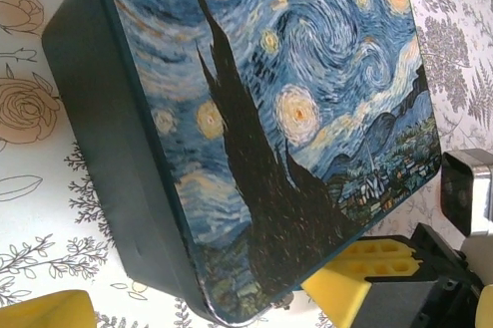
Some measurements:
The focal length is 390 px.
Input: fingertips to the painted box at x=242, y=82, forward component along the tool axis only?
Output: 2.4in in the pointing direction.
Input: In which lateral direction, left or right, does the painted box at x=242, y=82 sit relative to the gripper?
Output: My answer: left.
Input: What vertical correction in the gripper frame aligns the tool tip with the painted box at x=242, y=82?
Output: Move the gripper 1.5in up.
